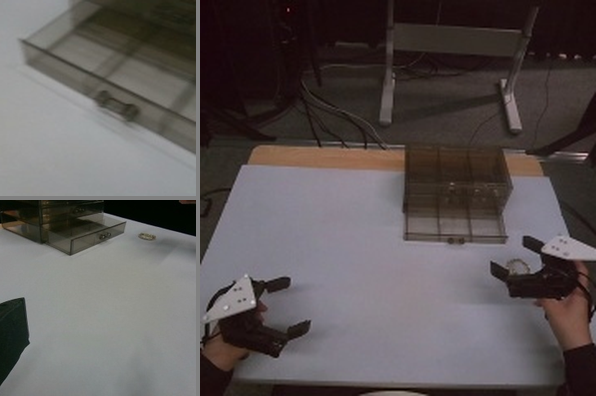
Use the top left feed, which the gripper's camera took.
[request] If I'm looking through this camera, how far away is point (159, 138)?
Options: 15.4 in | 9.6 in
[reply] 9.6 in
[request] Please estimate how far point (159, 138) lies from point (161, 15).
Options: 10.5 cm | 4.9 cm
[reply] 10.5 cm
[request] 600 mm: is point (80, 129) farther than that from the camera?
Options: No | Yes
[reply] No
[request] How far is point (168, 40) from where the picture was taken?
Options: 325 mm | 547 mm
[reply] 325 mm
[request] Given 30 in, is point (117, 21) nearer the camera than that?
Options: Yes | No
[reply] Yes
